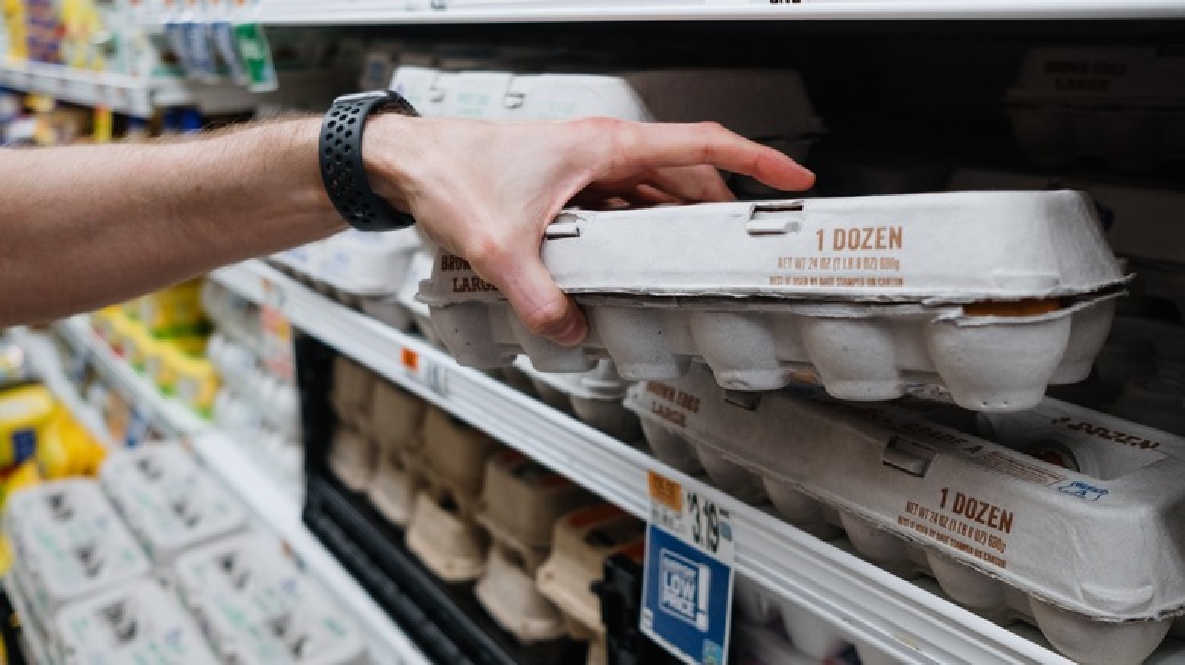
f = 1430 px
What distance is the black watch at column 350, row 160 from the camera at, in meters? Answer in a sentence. From the viewpoint of this photo, the black watch at column 350, row 160 is 0.669 meters away.
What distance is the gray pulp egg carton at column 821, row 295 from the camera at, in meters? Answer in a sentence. From the viewpoint of this photo, the gray pulp egg carton at column 821, row 295 is 0.529 meters away.
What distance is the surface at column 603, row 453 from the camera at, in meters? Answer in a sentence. From the viewpoint of this photo, the surface at column 603, row 453 is 0.761 meters away.
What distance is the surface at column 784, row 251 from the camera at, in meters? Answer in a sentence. From the viewpoint of this photo, the surface at column 784, row 251 is 0.538 meters away.
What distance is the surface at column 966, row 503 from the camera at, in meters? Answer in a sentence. From the viewpoint of this photo, the surface at column 966, row 503 is 0.575 meters away.
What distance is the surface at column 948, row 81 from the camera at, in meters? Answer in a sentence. From the viewpoint of this photo, the surface at column 948, row 81 is 0.901 meters away.
